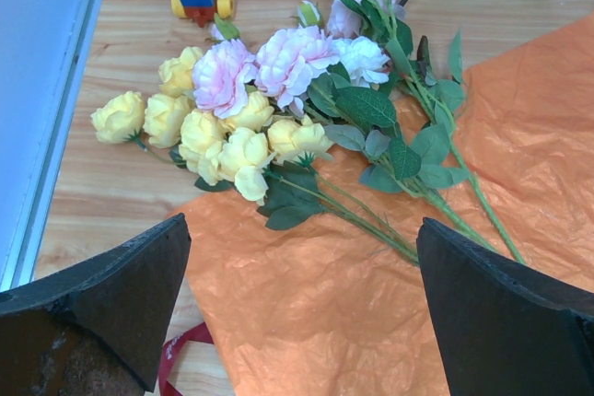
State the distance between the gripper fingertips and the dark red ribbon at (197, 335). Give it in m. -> Around 0.231 metres.
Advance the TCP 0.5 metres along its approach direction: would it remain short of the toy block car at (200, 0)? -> No.
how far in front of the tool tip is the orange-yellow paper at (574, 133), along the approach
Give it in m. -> Around 0.188 metres.
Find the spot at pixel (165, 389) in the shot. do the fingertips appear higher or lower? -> Higher.
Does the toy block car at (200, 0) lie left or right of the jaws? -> Left.
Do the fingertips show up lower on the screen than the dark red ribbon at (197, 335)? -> No.
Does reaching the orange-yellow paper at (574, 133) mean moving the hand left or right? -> Right.
